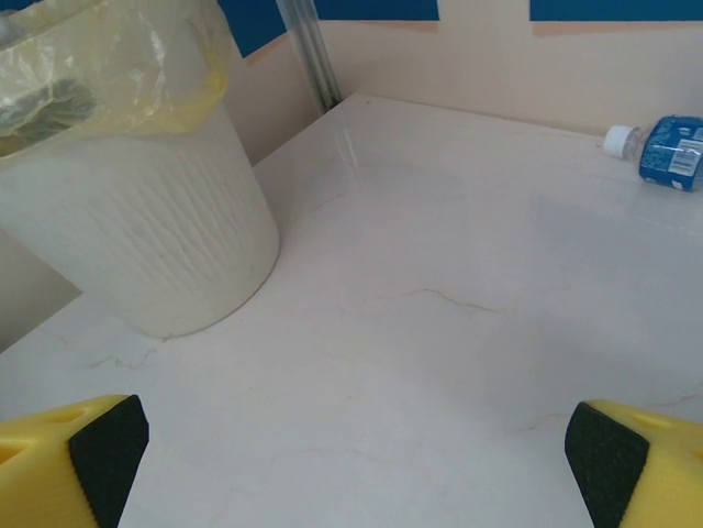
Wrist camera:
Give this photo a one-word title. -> Tidying
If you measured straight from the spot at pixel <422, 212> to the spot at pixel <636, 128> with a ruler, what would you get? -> 22.9 centimeters
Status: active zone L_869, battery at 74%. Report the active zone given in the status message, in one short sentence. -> The active zone is L_869.
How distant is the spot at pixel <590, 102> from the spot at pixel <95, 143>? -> 50.6 centimeters
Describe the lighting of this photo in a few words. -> Soft, fairly even indoor light
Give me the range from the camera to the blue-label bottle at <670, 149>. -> 38.8 centimeters
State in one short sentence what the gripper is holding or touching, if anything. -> The gripper is open and isn't holding anything.
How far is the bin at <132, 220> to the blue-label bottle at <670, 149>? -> 48.0 centimeters
